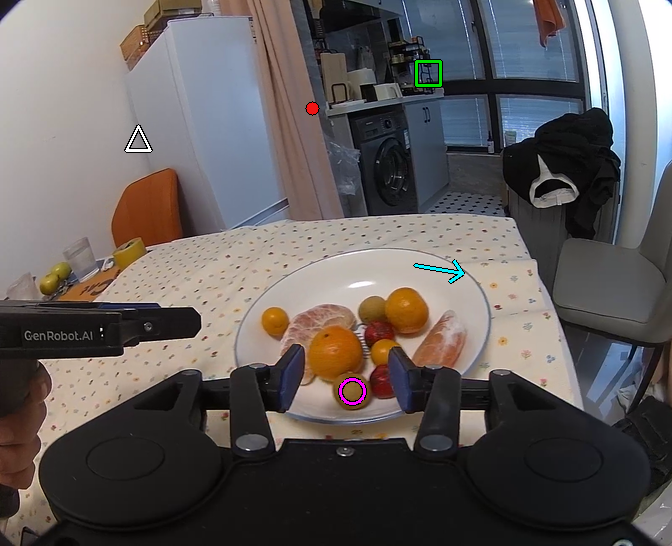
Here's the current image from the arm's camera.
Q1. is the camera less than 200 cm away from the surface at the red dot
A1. yep

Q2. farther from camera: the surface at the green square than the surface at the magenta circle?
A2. yep

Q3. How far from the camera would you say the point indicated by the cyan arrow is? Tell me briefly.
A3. Approximately 26.1 cm.

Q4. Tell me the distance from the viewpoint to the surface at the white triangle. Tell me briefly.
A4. Roughly 113.9 cm from the viewpoint.

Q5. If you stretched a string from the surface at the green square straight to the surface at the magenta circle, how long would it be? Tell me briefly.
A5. Close to 277.3 cm.

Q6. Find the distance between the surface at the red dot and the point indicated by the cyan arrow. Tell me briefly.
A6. About 118.8 cm.

